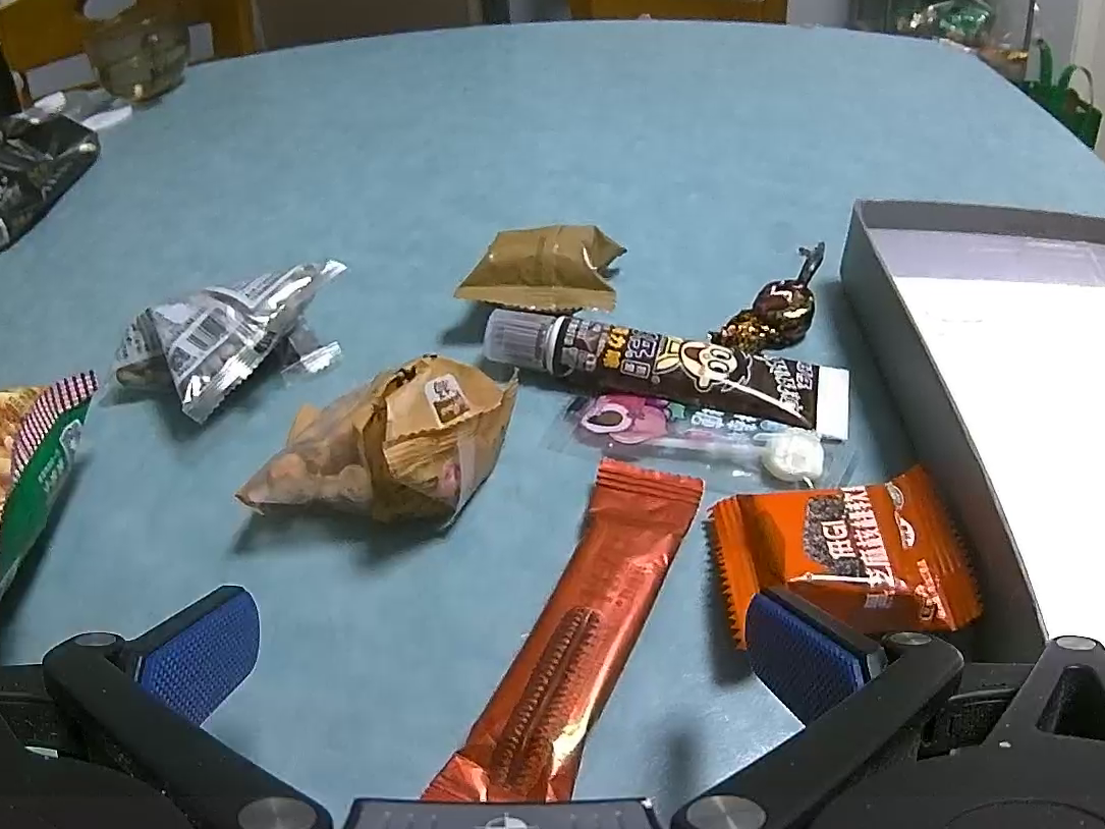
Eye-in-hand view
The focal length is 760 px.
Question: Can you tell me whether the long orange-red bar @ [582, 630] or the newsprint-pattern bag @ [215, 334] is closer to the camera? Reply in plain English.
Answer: It looks like the long orange-red bar is nearer.

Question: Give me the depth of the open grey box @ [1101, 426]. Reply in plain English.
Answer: 0.227 m, roughly.

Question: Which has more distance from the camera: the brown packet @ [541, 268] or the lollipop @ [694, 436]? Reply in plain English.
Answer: The brown packet is the more distant one.

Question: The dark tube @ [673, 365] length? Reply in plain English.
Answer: About 0.135 m.

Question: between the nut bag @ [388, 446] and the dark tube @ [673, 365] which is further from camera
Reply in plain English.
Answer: Probably the dark tube.

